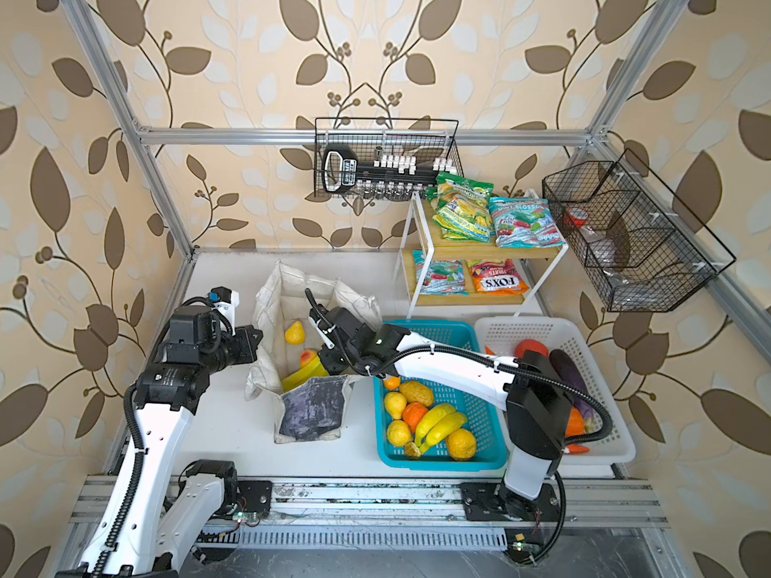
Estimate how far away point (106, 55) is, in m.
0.807
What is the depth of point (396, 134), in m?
0.915
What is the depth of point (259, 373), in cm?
69.4
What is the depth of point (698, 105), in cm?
68.8
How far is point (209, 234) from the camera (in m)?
1.212
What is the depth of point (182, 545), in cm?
50.3
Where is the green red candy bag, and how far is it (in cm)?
(443, 278), 90.1 cm
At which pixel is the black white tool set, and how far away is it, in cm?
(342, 170), 85.0 cm
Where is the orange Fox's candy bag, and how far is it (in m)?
(495, 278), 0.910 m
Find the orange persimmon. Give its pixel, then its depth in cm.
(412, 414), 81.5 cm
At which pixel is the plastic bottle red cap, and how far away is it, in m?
(575, 217), 0.824 m
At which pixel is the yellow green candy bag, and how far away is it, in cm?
(464, 207), 76.6 cm
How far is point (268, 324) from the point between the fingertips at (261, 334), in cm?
4.7
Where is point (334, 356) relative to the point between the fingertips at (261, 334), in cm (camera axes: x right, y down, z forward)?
15.3, 4.3, -0.7
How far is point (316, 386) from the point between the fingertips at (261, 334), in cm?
16.0
